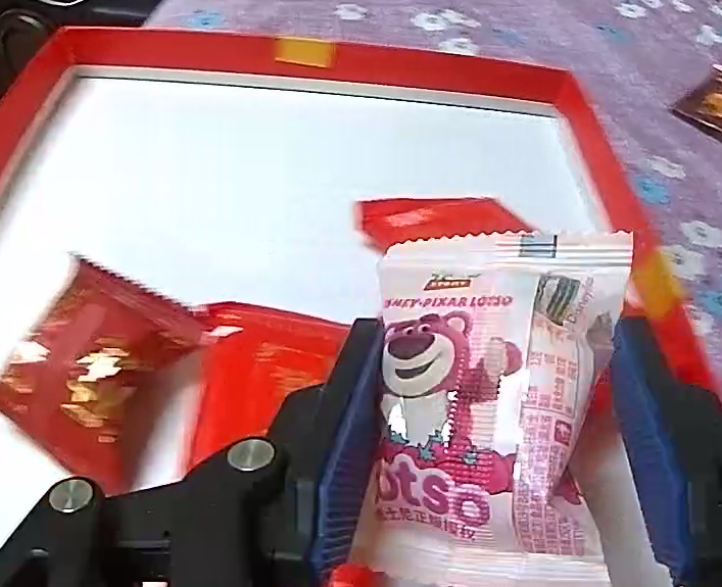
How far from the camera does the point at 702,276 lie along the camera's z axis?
0.800 feet

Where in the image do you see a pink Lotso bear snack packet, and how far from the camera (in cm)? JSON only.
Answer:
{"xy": [499, 409], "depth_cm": 10.3}

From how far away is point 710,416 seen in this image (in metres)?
0.078

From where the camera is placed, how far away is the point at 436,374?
0.107 m

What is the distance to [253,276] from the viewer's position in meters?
0.226

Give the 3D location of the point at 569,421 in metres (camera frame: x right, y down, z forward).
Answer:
(0.035, 0.023, 0.105)

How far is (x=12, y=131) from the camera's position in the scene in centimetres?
23.9

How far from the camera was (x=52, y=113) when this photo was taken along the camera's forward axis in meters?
0.268

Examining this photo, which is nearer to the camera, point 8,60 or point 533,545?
point 533,545

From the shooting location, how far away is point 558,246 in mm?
126

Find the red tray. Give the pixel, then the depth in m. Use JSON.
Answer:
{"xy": [590, 136], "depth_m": 0.268}

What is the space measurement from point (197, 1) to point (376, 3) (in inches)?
4.52

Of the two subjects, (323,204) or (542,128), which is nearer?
(323,204)

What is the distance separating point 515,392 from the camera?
104 millimetres

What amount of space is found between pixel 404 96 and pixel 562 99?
0.080 m

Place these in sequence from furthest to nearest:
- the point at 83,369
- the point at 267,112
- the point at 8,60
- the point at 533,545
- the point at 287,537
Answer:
the point at 8,60
the point at 267,112
the point at 83,369
the point at 533,545
the point at 287,537

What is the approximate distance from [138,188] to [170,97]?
0.063 meters

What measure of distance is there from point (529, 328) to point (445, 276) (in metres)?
0.021

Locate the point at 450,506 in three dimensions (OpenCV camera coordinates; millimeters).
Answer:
(13, 36, 101)
